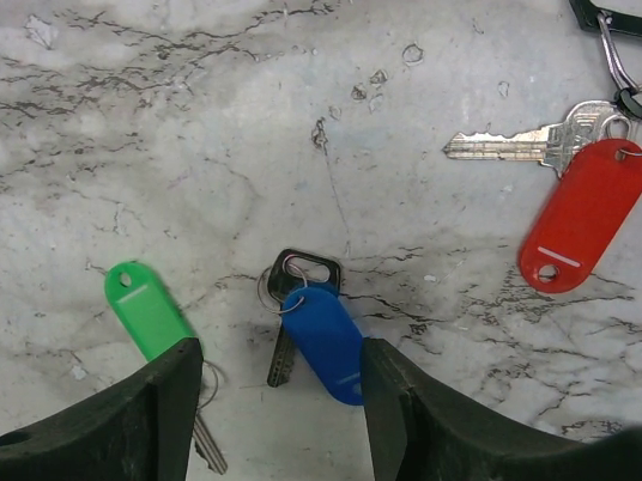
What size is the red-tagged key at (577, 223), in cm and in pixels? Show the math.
True size ≈ 4.9 cm
Endpoints: (538, 290), (628, 141)
Apparent size = √((628 - 538)² + (290 - 141)²) = 174 px
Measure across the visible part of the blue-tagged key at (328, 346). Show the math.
True size ≈ 2.2 cm
Endpoints: (307, 361), (357, 328)
Apparent size = √((357 - 307)² + (361 - 328)²) = 60 px
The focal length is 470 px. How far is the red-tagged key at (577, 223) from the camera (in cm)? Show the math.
Distance from the camera = focal length × true size / apparent size = 470 × 4.9 / 174 = 13.2 cm
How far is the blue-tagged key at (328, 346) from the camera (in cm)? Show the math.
Distance from the camera = focal length × true size / apparent size = 470 × 2.2 / 60 = 17.2 cm
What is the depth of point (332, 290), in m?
0.16
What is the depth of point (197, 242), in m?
0.17
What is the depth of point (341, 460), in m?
0.18
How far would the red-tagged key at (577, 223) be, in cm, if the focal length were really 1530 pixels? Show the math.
Distance from the camera = focal length × true size / apparent size = 1530 × 4.9 / 174 = 43.1 cm
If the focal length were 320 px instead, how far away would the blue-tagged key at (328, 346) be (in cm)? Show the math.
Distance from the camera = focal length × true size / apparent size = 320 × 2.2 / 60 = 11.7 cm
